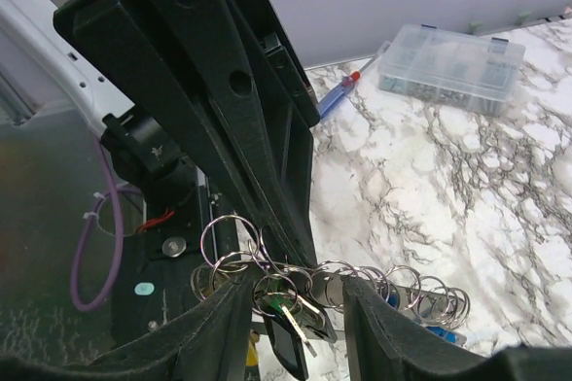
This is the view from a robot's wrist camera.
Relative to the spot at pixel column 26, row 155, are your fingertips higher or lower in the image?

lower

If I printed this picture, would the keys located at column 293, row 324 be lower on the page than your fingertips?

yes

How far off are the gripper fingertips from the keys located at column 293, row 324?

0.8 inches

